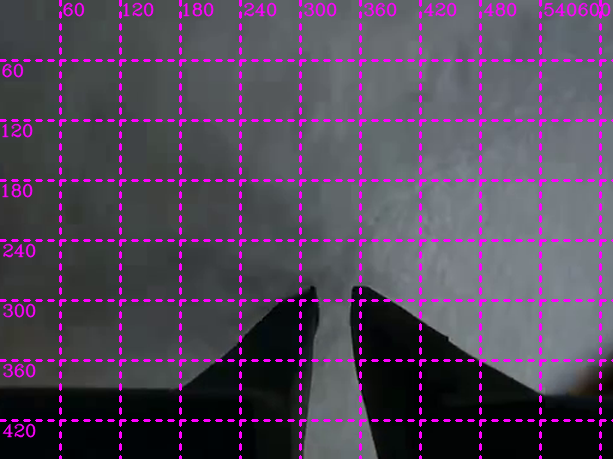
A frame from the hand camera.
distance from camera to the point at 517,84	12cm
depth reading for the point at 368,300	9cm
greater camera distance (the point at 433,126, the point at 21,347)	The point at 433,126
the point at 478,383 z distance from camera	6cm
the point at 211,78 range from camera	7cm
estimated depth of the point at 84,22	6cm
